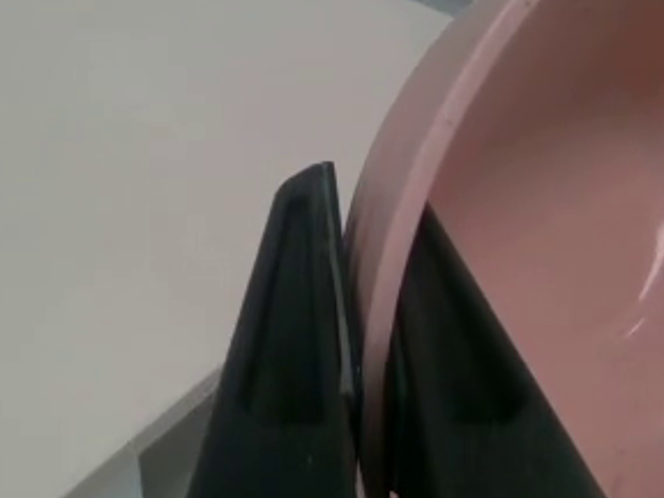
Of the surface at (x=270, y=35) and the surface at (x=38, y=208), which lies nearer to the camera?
the surface at (x=38, y=208)
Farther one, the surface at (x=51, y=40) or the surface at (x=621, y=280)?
the surface at (x=51, y=40)
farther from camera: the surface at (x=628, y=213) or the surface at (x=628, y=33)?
the surface at (x=628, y=213)
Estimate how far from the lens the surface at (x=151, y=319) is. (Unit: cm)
around 37.3 centimeters
